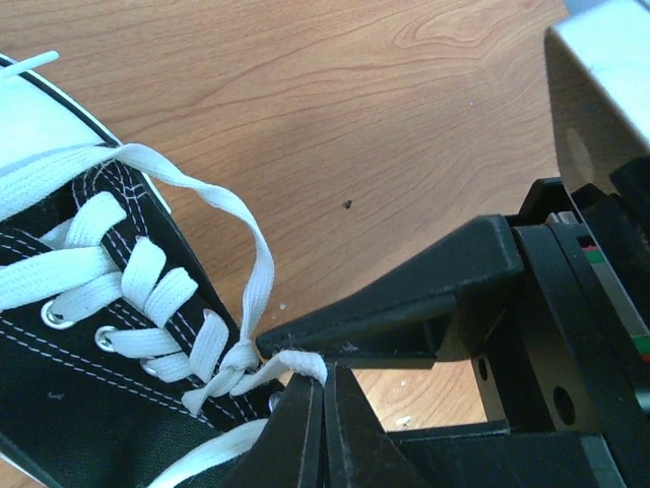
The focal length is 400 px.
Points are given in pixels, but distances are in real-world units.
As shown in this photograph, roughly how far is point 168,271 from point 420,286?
0.076 metres

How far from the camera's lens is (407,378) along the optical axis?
0.227 metres

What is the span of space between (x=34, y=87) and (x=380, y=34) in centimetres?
22.7

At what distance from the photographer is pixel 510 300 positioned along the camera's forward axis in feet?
0.350

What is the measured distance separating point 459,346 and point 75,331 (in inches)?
4.75

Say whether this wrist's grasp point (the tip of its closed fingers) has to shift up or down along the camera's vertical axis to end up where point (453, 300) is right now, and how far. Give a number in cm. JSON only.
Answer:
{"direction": "up", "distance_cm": 2.1}

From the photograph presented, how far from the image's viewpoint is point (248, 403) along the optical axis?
0.377 ft

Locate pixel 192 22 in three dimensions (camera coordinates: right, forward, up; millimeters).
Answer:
(-67, 205, 116)

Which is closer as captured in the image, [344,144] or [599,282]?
[599,282]

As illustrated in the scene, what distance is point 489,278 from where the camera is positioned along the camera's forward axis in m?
0.097

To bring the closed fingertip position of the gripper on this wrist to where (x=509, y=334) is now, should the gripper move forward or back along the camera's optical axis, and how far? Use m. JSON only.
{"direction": "forward", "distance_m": 0.028}

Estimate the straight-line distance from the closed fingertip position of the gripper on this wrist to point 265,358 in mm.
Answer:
27

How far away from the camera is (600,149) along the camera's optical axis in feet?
0.231

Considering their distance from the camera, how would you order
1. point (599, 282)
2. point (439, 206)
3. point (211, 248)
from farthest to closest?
point (439, 206) > point (211, 248) > point (599, 282)

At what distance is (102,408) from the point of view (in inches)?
4.87

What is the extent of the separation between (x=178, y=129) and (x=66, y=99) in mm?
59

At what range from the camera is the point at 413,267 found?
0.349 feet

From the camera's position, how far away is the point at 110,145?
13.4 centimetres

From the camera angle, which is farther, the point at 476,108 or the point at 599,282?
the point at 476,108

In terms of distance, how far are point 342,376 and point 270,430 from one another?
0.079ft

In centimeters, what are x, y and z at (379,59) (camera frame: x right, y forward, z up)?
(4.0, 27.3, 12.9)

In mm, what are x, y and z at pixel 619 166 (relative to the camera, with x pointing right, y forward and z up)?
(50, 66, 13)

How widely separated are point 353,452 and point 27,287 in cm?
9.8

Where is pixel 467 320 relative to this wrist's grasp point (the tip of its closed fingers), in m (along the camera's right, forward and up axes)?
(0.041, 0.018, 0.013)

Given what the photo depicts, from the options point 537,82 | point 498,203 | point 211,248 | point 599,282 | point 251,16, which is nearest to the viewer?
point 599,282

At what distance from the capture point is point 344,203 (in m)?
0.230

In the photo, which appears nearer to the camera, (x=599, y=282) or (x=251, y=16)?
(x=599, y=282)
